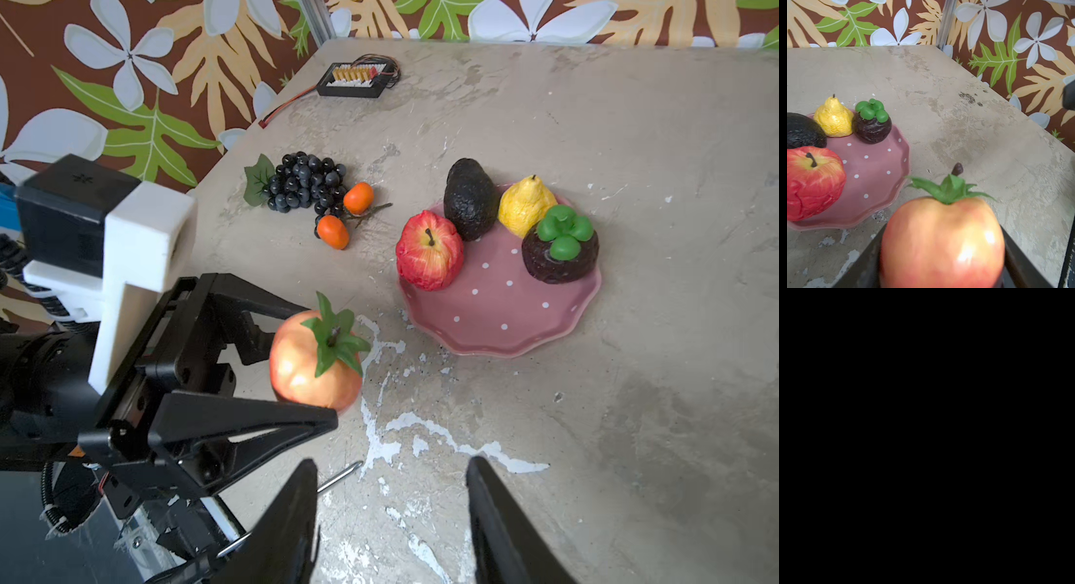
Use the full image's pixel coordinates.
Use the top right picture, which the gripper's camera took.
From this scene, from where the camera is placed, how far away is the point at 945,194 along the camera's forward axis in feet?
0.246

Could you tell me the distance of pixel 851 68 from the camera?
0.438m

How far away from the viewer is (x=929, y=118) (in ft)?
1.276

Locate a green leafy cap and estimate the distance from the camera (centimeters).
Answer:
[948, 190], 7.5 centimeters

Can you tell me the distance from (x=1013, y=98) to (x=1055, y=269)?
1.744ft

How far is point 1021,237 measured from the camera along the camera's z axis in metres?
0.261

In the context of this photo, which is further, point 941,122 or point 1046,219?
point 941,122

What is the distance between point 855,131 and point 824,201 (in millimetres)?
108

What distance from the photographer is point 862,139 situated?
0.958 ft

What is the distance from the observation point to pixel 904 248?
0.201ft

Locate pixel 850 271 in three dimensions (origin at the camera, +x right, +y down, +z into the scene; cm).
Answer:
(-3.1, 4.7, 6.6)

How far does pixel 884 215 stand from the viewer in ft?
0.768

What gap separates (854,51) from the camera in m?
0.496

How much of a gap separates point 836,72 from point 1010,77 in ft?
1.878

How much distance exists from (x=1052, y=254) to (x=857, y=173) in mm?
336

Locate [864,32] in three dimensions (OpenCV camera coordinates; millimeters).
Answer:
(-216, -343, 545)

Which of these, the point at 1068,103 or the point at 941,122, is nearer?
the point at 1068,103

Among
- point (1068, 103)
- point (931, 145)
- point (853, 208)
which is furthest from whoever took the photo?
point (931, 145)
